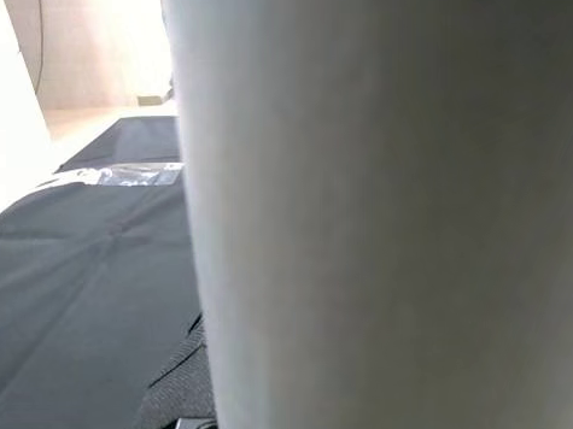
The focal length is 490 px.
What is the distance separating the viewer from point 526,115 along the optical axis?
39mm

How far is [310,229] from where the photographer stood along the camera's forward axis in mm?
47

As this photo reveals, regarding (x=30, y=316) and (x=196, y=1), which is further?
(x=30, y=316)

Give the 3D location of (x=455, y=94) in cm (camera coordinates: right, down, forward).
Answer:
(1.4, -1.0, 4.0)

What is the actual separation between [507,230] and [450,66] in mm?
16

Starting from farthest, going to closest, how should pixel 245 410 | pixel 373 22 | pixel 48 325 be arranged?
pixel 48 325 → pixel 245 410 → pixel 373 22

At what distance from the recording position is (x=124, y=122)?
0.714 m

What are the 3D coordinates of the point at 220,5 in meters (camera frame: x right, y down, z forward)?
(-0.006, -0.018, 0.043)

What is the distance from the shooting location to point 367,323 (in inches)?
1.91

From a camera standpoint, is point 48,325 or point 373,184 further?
point 48,325

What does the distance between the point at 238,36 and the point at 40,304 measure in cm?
35.0

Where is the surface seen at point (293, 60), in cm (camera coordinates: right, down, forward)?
(0.1, -1.3, 4.2)

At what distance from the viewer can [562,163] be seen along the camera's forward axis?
41 millimetres

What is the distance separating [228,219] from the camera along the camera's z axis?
0.168ft

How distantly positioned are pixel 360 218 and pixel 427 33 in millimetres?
17

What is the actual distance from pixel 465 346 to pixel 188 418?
40 mm

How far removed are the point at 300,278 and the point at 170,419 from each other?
34 mm

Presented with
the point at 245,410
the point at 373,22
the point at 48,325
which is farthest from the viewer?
the point at 48,325

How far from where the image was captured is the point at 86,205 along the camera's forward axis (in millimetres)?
475

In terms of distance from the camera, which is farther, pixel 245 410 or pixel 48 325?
pixel 48 325

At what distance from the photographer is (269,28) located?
1.65 inches

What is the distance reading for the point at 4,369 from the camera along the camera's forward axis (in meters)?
0.291
